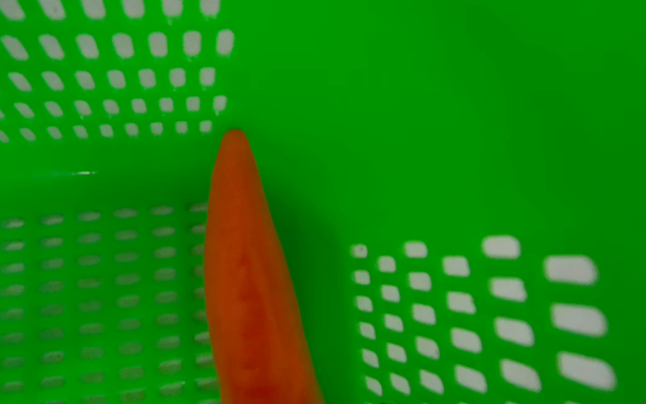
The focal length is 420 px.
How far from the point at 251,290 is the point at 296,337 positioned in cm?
1.7

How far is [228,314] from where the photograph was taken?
0.364ft

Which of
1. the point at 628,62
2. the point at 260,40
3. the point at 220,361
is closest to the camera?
the point at 628,62

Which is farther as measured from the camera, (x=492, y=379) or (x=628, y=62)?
(x=492, y=379)

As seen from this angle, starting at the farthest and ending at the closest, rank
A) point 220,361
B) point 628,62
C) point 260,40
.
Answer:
point 220,361 → point 260,40 → point 628,62

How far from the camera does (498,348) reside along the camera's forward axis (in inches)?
3.57

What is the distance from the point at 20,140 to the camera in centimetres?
10.4

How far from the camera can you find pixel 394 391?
119 mm

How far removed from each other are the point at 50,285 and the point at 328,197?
91 millimetres

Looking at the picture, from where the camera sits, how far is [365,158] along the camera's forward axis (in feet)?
0.34

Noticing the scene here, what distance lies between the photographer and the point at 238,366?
0.11m

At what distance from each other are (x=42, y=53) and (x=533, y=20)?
9.2 centimetres

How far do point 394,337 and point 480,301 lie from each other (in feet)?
0.10

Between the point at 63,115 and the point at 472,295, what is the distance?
10.7cm

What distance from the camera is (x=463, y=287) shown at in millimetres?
96

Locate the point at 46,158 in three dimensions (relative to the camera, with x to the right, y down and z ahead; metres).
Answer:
(-0.084, -0.013, 0.113)

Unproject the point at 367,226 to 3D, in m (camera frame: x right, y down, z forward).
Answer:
(0.011, 0.006, 0.119)

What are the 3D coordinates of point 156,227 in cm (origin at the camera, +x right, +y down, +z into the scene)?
(-5.5, 0.8, 13.0)

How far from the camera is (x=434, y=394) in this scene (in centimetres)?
10.6

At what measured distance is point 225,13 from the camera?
0.08 meters

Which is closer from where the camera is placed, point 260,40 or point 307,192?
point 260,40

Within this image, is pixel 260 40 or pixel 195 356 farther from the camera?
pixel 195 356

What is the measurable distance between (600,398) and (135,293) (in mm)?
115
